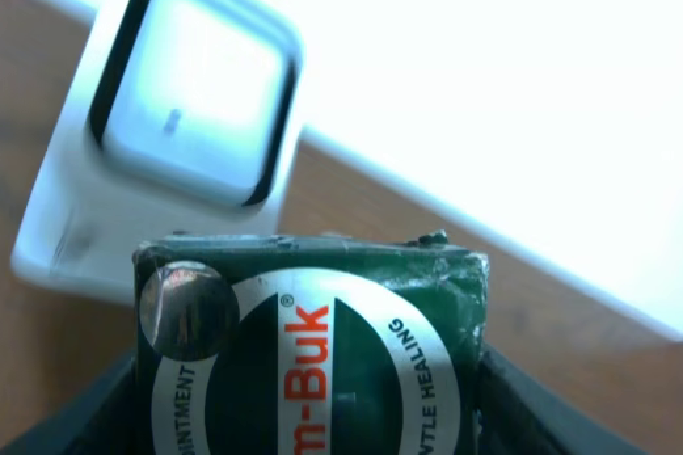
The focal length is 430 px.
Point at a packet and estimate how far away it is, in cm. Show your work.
Location: (308, 345)
Opposite edges: (136, 346), (481, 343)
Size in pixels = sqrt((481 - 136)**2 + (346 - 343)**2) = 345 px
True size ~ 5.8 cm
Distance = focal length * true size / size in pixels = 430 * 5.8 / 345 = 7.2 cm
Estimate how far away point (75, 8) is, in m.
0.24
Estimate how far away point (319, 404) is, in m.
0.07
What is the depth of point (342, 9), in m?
0.23
